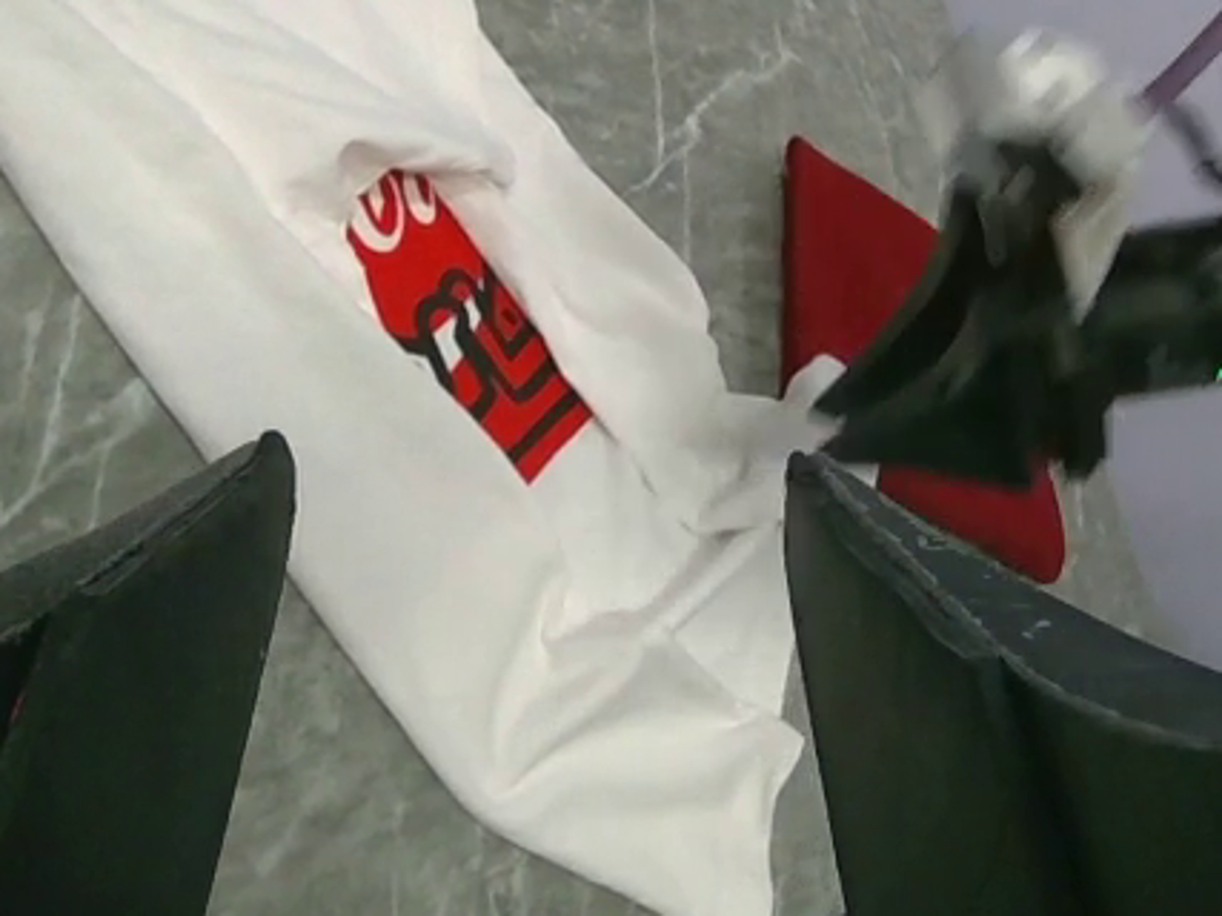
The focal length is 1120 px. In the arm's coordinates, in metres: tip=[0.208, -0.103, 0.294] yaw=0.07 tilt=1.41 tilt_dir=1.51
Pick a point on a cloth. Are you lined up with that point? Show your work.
Cloth: at (198, 30)
Where the gripper would land if lowered straight down: (15, 726)
Gap right in the image ≈ 0.005 m
Gap up in the image ≈ 0.282 m
Image right, in the arm's axes = (cos(yaw), sin(yaw)) = (cos(0.07), sin(0.07)) = (0.998, 0.070)
Image up, in the arm's axes = (-sin(yaw), cos(yaw)) = (-0.070, 0.998)
Move = gap right · image right + gap up · image up = 0.005 · (0.998, 0.070) + 0.282 · (-0.070, 0.998) = (-0.015, 0.282) m
Goal = tip + move = (0.208, -0.103) + (-0.015, 0.282) = (0.193, 0.179) m
Distance to move = √((-0.015)² + 0.282²) = 0.282 m
Lined up (within 0.02 m)? 0.282 ≥ 0.02, so no
